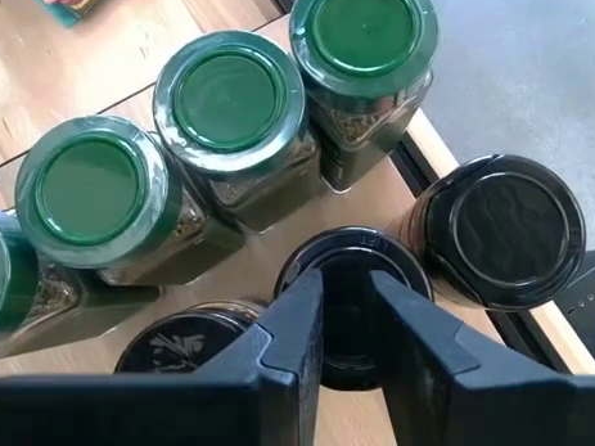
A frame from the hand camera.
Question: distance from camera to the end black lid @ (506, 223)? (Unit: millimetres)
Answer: Roughly 114 millimetres

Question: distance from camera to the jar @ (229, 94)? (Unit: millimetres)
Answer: Roughly 120 millimetres

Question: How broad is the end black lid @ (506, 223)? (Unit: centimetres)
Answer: Roughly 4.2 centimetres

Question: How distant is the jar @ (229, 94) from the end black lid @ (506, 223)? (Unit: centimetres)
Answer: Roughly 8.6 centimetres

